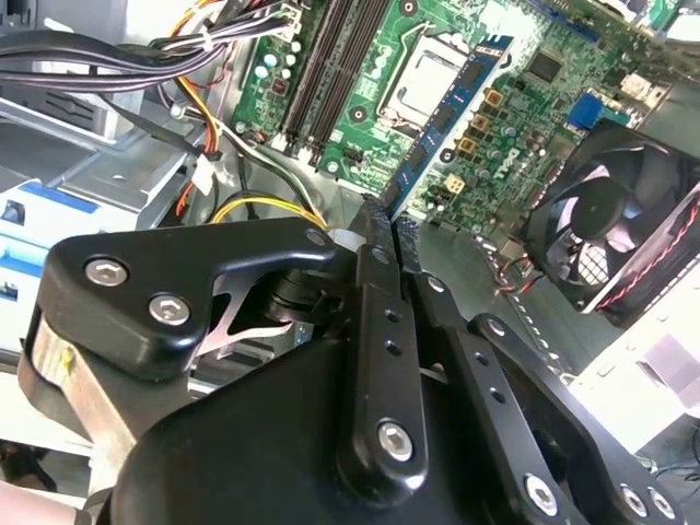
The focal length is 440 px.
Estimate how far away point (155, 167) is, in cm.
21.8
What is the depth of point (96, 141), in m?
0.220
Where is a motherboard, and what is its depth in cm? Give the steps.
Pixel: (343, 92)
Edges: (234, 116), (645, 116)
Apparent size = 645 - 234 = 411 px
True size ≈ 28.0 cm
Depth = focal length · true size / apparent size = 440 · 28.0 / 411 = 30.0 cm
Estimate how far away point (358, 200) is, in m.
0.338
